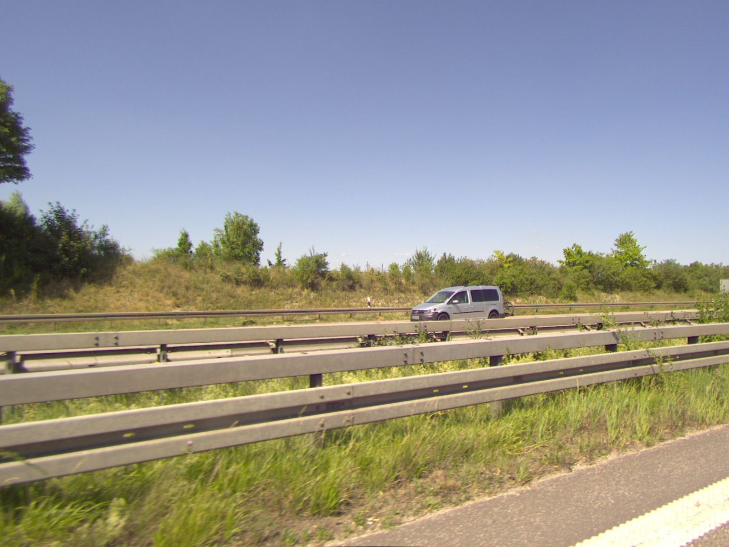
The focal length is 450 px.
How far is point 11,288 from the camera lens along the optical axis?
2140 centimetres

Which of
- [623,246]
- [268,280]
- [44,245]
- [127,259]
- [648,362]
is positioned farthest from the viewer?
[623,246]

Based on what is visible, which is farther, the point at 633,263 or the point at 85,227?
the point at 633,263

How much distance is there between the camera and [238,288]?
2992cm

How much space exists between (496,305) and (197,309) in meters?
14.1

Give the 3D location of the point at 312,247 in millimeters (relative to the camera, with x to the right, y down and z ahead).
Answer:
(-4023, -1908, 35065)

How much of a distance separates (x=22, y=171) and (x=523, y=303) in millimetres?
26629

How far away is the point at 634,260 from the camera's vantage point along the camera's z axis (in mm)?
55823

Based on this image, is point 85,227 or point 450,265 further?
point 450,265

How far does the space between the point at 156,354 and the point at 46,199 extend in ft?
80.4

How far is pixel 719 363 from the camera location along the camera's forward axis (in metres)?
5.93

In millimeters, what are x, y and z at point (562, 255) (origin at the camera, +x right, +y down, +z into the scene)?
(23464, -1983, 52405)

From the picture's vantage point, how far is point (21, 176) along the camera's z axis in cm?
2397

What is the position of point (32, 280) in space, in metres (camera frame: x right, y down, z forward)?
(-16.19, 0.33, 22.40)

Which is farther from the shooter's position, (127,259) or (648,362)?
(127,259)

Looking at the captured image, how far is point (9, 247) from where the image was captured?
23.5m

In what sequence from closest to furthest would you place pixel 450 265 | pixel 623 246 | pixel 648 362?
pixel 648 362 < pixel 450 265 < pixel 623 246

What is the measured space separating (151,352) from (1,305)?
21.1m

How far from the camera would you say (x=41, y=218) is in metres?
26.2

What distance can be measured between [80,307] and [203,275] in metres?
7.86

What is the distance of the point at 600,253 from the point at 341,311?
133 ft

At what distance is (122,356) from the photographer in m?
5.12

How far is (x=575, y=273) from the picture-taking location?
49453mm
